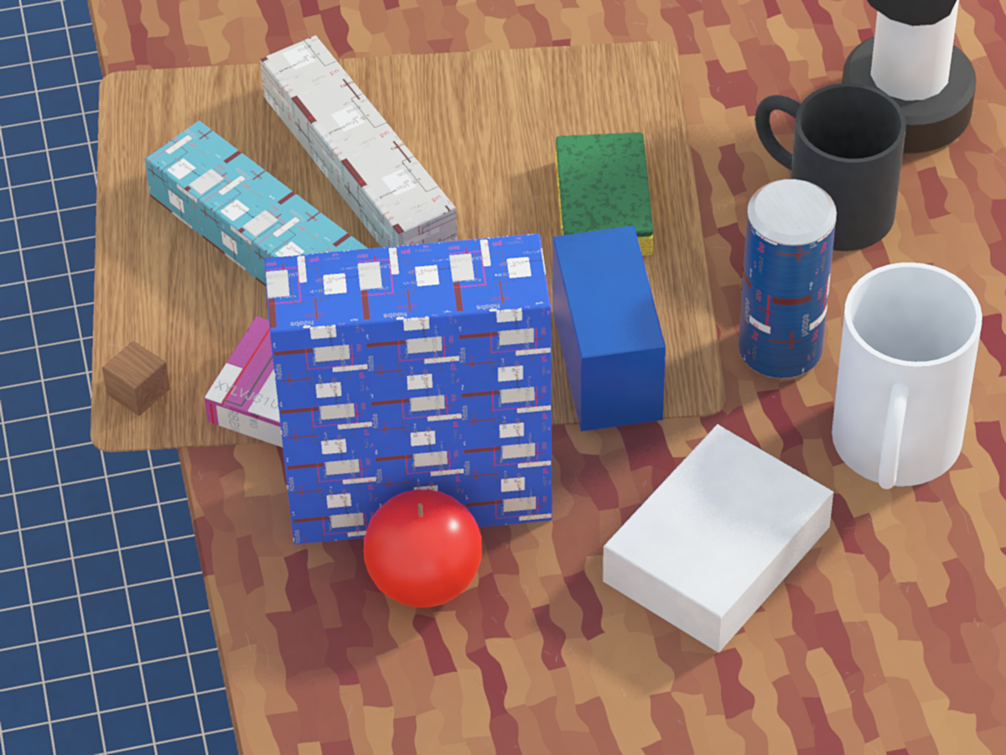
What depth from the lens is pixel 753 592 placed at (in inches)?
71.27

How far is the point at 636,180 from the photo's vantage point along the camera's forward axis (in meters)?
2.017

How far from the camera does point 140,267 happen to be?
2009 millimetres

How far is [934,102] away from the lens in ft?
6.713

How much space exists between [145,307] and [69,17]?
1.373 m

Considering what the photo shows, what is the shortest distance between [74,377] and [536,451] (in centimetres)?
123.8

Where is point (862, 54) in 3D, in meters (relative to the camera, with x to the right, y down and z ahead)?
(0.241, -0.216, 2.076)

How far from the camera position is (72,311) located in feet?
9.954

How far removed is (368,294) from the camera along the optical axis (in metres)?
1.730

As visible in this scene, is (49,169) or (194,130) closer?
(194,130)

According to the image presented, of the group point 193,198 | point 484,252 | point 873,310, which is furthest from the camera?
point 193,198

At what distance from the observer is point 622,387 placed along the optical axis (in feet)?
6.201

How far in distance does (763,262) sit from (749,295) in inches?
1.57

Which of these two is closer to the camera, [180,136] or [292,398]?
[292,398]

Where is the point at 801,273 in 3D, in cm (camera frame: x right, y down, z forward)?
(18.0, -6.2, 186.3)

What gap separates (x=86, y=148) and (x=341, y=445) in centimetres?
144.3

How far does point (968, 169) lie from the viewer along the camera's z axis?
2.056 metres
